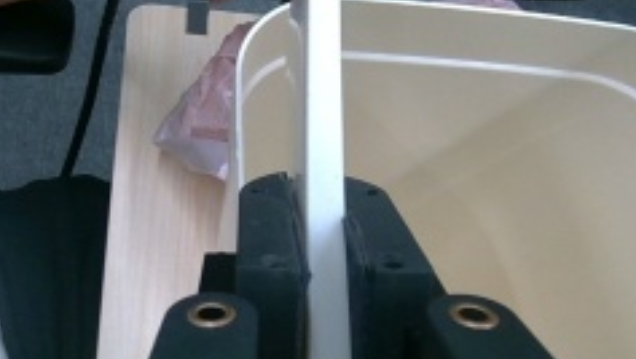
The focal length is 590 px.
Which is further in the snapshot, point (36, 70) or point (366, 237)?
point (36, 70)

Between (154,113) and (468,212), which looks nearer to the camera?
(468,212)

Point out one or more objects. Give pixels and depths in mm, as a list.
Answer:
- handle (320, 266): 87 mm

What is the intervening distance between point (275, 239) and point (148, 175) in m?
0.404

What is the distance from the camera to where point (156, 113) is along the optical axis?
0.501m

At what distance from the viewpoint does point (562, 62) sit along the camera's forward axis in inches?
8.58

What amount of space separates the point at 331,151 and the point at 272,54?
9.3 cm

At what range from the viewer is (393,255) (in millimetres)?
81

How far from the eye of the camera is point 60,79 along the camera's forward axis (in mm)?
1229

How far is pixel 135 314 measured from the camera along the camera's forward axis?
1.323ft

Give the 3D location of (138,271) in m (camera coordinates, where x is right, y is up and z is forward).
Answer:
(-0.134, -0.069, 0.422)

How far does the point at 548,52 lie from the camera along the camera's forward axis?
21.3 cm

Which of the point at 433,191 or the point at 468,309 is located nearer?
the point at 468,309

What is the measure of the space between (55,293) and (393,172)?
1.129 feet

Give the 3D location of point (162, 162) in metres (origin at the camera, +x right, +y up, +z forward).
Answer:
(-0.130, 0.014, 0.476)

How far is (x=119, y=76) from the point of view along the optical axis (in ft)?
4.048

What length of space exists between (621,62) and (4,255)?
454mm

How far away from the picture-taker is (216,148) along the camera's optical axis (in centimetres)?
43.2
